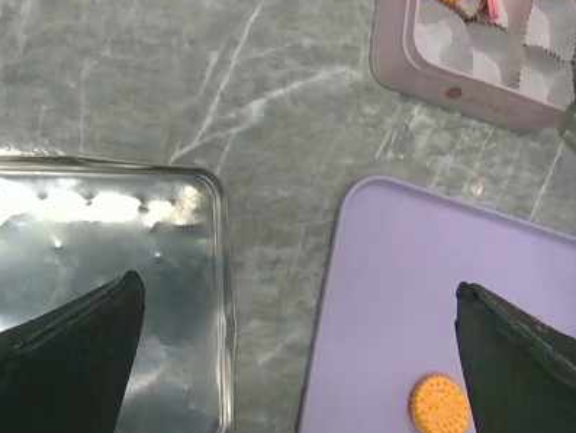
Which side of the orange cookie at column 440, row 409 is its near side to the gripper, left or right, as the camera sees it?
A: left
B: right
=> A
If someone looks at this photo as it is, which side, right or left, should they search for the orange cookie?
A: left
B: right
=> B
